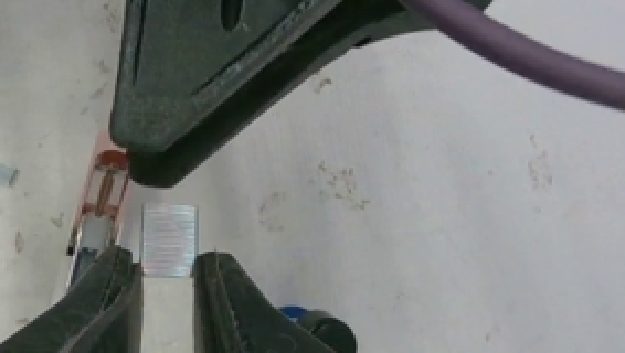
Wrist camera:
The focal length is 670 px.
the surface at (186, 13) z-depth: 0.149 meters.
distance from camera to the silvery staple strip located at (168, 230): 0.145 meters.
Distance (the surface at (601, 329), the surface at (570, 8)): 0.226 meters.
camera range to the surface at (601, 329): 0.463 meters.
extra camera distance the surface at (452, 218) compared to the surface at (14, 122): 0.092 meters.
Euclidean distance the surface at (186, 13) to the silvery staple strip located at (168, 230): 0.049 meters.
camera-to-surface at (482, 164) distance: 0.460 meters.
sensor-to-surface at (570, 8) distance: 0.524 meters.
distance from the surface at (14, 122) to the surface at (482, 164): 0.295 meters.
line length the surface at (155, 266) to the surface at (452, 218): 0.323 meters.
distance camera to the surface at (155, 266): 0.141 meters.
